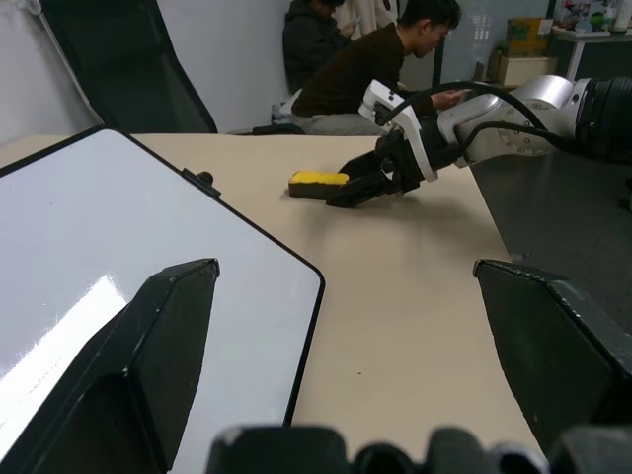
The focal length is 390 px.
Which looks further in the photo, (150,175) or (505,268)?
(150,175)

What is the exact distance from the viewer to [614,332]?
64 mm

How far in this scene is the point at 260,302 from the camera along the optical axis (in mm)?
248

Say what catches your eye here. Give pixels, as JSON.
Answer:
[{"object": "seated person", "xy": [385, 59]}]

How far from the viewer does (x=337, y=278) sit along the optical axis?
0.326m

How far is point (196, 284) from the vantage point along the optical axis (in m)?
0.086

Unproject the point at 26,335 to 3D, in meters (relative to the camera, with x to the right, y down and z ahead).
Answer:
(-0.121, 0.041, 0.158)

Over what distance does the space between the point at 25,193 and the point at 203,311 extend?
0.166m

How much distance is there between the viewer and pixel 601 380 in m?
0.061

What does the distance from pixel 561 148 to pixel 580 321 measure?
30.3 centimetres

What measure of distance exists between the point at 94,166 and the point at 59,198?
37 mm

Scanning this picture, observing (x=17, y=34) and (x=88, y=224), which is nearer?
(x=88, y=224)

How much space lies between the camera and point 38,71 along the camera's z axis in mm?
776

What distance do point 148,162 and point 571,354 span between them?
26.8cm

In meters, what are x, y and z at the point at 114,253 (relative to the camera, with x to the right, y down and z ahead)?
(-0.109, 0.009, 0.206)

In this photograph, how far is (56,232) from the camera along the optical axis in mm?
193

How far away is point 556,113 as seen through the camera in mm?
309

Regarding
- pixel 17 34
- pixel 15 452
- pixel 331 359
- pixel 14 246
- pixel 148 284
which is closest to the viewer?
pixel 15 452
